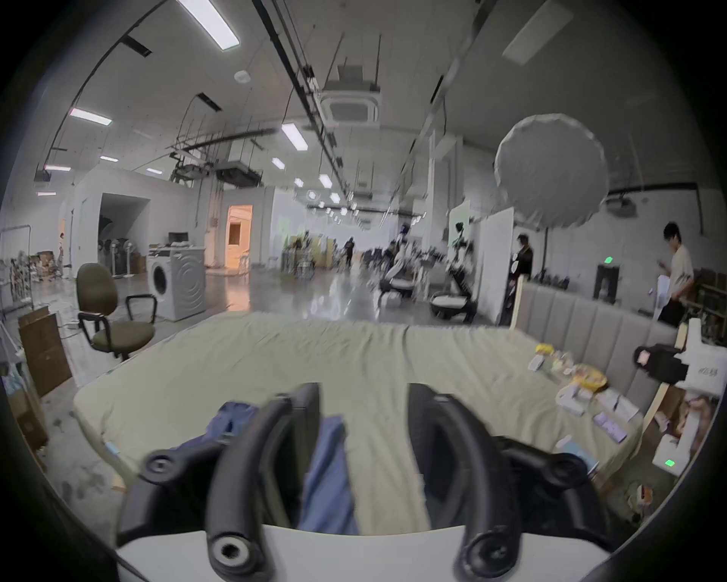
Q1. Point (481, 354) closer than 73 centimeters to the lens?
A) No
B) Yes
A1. A

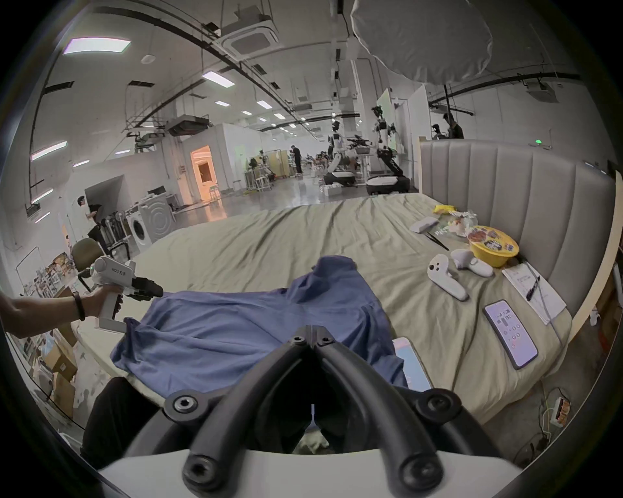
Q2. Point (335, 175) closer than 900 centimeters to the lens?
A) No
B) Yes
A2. B

